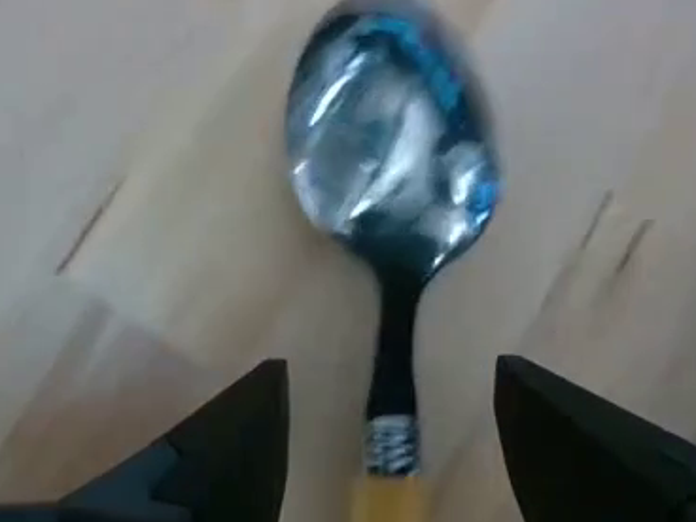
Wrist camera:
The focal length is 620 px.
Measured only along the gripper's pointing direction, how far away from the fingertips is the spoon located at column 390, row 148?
11 mm
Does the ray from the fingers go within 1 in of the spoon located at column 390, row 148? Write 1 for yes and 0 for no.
0
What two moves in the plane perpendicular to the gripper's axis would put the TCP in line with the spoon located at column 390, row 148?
left by 1 mm, up by 40 mm
